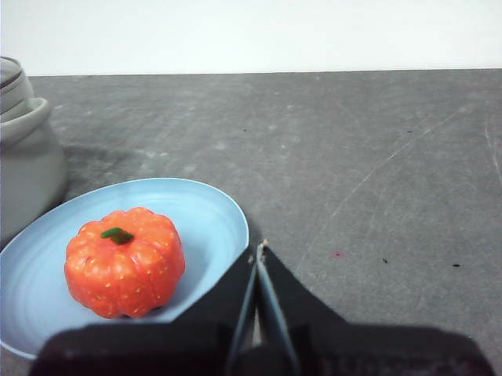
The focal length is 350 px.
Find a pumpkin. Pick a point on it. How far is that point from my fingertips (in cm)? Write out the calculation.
Where the fingertips would meet: pixel (257, 255), depth ≈ 13.4 cm
Pumpkin: pixel (124, 262), depth ≈ 22.6 cm
Forward = object depth − fingertip depth = 22.6 − 13.4 = 9.2 cm
Right of the fingertips ≈ -8.5 cm
Down from the fingertips ≈ 2.3 cm
Straight-line distance = √(forward² + right² + down²) = √(9.2² + (-8.5)² + 2.3²) = 12.7 cm
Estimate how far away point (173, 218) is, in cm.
34.3
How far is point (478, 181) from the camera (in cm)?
36.3
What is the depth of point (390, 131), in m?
0.472
